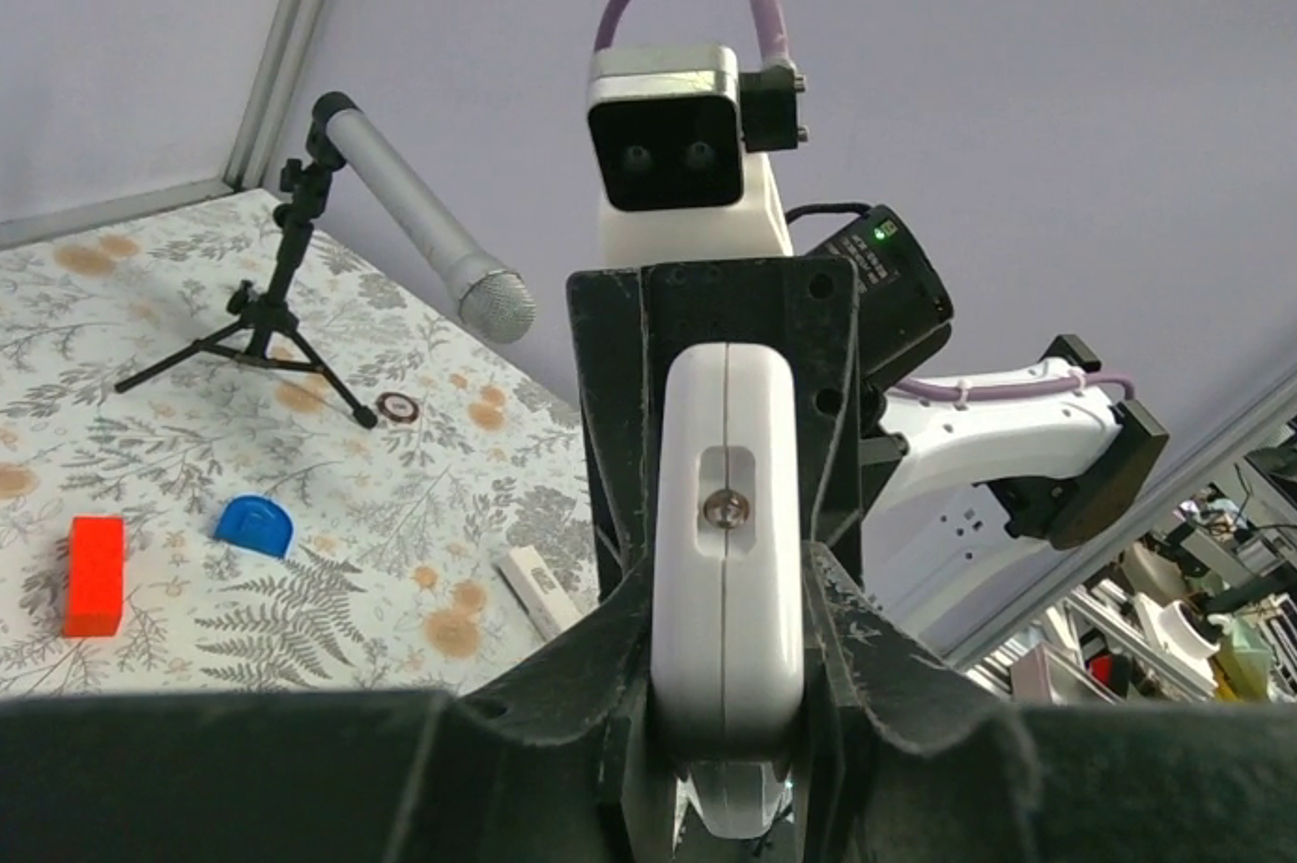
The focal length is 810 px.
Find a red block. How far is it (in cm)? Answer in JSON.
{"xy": [96, 602], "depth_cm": 47.7}
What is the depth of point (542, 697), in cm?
7.6
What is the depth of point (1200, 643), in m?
1.486
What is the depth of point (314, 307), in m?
0.809
